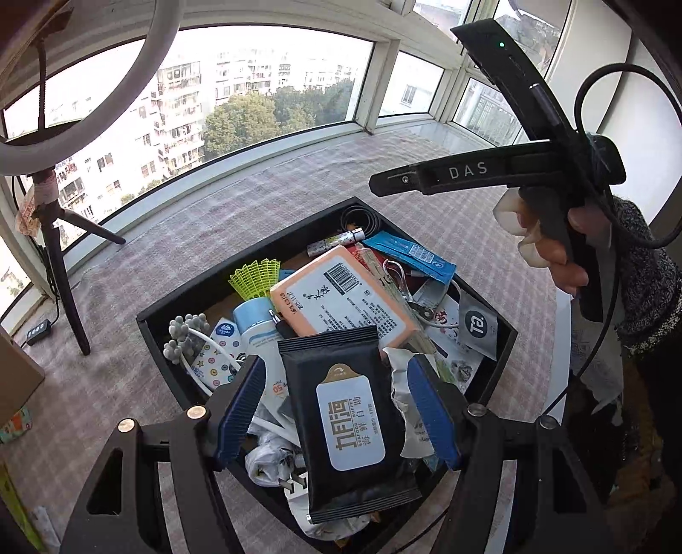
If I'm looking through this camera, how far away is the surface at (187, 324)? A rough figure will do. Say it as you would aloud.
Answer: Twenty-one centimetres
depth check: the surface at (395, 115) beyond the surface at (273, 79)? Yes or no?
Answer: Yes
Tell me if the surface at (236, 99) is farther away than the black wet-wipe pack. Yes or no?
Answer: Yes
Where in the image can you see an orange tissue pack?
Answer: (341, 296)
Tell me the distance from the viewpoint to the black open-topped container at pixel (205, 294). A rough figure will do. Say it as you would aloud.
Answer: Twenty-seven centimetres
